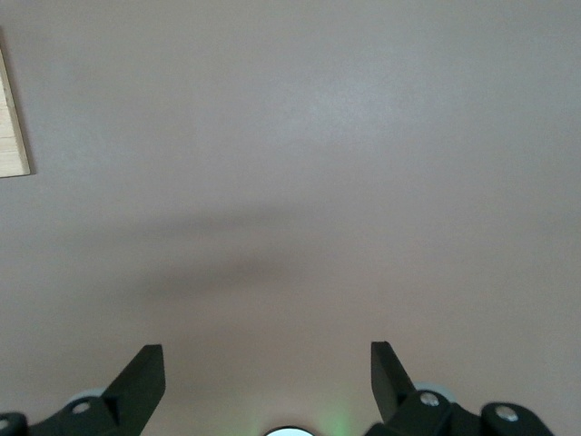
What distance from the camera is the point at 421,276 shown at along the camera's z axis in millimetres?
639

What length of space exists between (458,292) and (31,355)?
2.692ft

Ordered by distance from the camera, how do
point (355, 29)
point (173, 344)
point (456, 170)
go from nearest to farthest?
point (355, 29) → point (456, 170) → point (173, 344)

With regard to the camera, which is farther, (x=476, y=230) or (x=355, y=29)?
(x=476, y=230)

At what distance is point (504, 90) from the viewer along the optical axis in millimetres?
579

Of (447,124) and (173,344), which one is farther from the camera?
(173,344)

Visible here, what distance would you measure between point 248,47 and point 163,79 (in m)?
0.15

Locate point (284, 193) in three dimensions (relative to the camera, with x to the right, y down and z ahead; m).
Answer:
(-0.014, -0.044, 0.614)

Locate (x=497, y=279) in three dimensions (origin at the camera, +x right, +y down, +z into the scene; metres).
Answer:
(0.374, 0.110, 0.639)

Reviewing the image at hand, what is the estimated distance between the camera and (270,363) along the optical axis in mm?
672

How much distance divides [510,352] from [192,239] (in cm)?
63.6

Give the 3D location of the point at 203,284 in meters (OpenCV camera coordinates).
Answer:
(-0.163, 0.120, 0.644)

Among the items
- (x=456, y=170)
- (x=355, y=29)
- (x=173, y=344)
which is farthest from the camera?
(x=173, y=344)

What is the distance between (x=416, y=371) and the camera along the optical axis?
673 mm

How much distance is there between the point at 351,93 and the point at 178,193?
13.48 inches

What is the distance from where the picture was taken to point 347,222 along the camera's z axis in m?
0.62

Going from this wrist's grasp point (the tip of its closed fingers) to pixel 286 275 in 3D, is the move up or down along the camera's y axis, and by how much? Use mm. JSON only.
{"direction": "down", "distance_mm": 42}

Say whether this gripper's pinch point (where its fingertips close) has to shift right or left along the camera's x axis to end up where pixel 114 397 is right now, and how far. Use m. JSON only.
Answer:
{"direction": "left", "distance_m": 0.047}

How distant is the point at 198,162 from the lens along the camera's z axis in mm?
605

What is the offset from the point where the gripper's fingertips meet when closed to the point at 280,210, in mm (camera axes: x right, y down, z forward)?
(-12, -76, 455)

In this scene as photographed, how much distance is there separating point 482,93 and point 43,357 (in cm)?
93.4

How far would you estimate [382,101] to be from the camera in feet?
1.92

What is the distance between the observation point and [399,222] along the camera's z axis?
62.2 centimetres

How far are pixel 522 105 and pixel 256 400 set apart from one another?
719 mm

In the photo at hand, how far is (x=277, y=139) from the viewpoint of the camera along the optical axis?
1.959ft

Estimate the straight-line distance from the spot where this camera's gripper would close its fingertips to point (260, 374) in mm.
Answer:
568

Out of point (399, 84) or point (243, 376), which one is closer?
point (399, 84)
